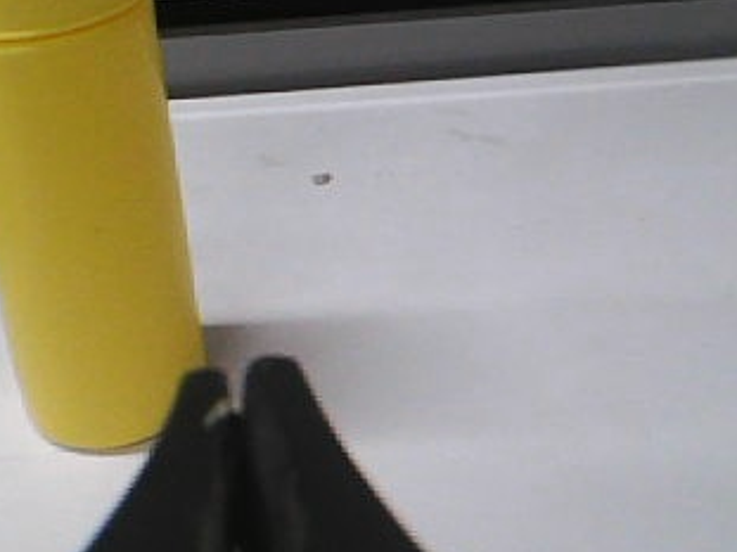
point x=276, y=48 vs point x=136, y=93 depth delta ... 26.6 cm.
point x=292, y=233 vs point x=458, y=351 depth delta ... 6.7 cm.
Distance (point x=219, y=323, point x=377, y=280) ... 6.3 cm.
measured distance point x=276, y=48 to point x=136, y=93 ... 27.5 cm.
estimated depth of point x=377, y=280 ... 45.0 cm.
